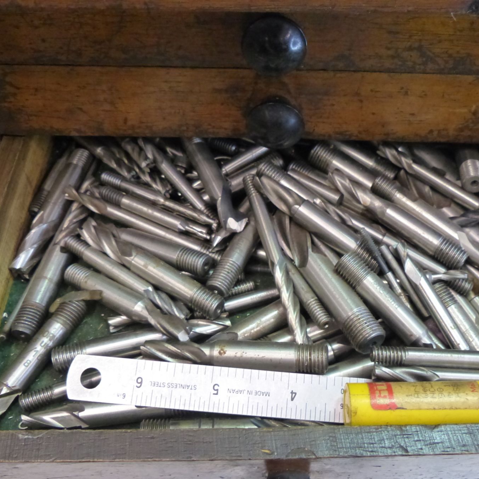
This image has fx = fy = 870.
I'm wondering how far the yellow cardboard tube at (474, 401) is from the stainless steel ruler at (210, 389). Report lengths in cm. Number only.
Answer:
9
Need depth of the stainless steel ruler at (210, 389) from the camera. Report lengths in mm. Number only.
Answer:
287
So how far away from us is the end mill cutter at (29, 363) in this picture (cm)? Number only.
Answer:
31
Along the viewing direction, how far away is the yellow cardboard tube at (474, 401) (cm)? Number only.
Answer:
28
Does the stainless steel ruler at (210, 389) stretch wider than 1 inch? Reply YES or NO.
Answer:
NO
